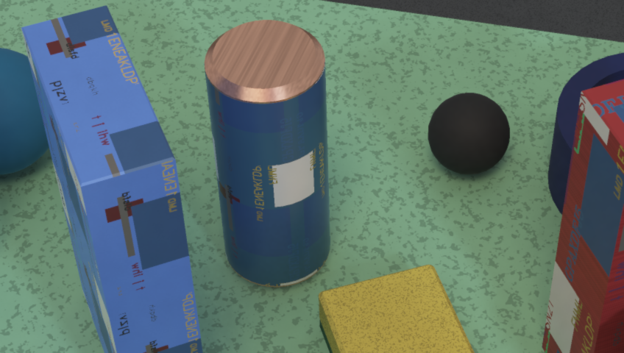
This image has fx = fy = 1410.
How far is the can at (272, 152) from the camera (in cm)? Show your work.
True size ~ 5.2 cm
Edge pixels: (214, 154), (327, 151)
Size in the image = sqrt((327 - 214)**2 + (154 - 151)**2) = 113 px
Depth = focal length * true size / size in the image = 1410 * 5.2 / 113 = 64.9 cm
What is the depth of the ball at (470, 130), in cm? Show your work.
True size ~ 4.2 cm
Edge pixels: (440, 162), (497, 104)
Size in the image = sqrt((497 - 440)**2 + (162 - 104)**2) = 81 px
Depth = focal length * true size / size in the image = 1410 * 4.2 / 81 = 73.1 cm
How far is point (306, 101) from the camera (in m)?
0.610
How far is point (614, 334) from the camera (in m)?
0.602
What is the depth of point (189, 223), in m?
0.728
